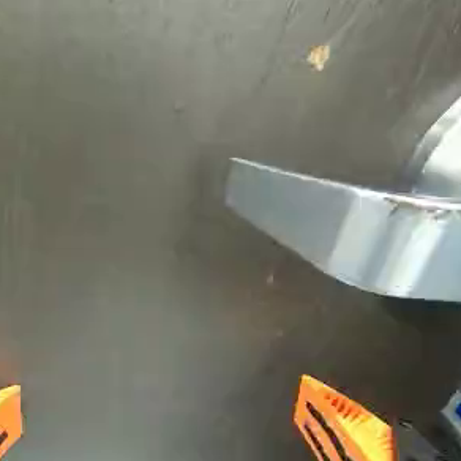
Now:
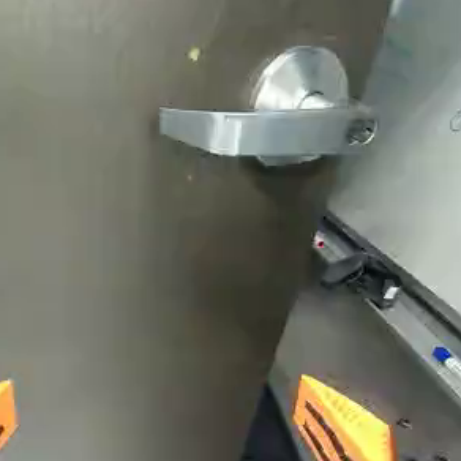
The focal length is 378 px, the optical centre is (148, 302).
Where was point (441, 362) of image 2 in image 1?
out of view
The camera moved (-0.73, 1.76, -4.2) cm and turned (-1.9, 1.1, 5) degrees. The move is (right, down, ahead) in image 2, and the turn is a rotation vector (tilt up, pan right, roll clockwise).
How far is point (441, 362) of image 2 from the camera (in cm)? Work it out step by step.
Same point in image 1: out of view, so can't triangulate
Estimated depth ≈ 57.9 cm
